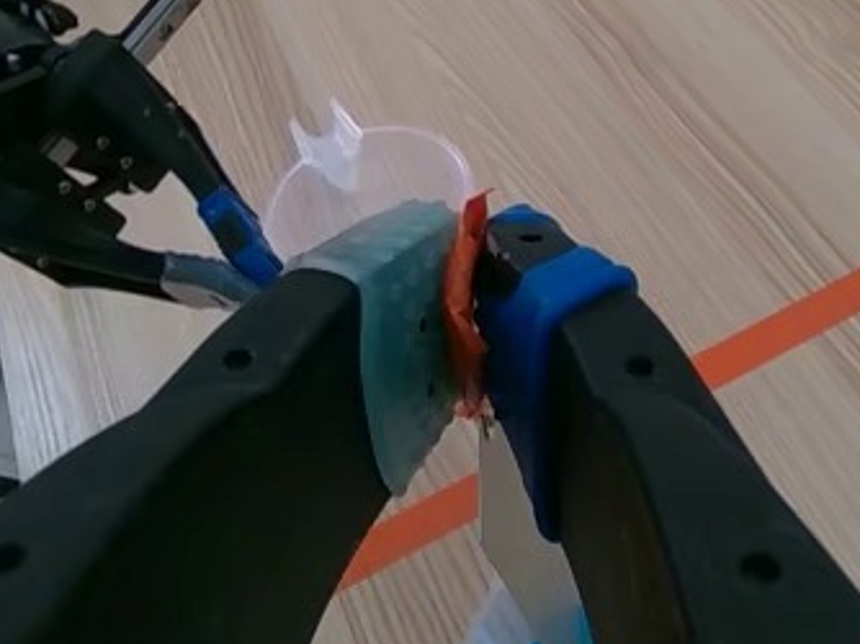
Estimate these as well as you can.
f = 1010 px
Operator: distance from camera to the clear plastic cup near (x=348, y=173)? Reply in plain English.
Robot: The depth of the clear plastic cup near (x=348, y=173) is 18.4 inches.
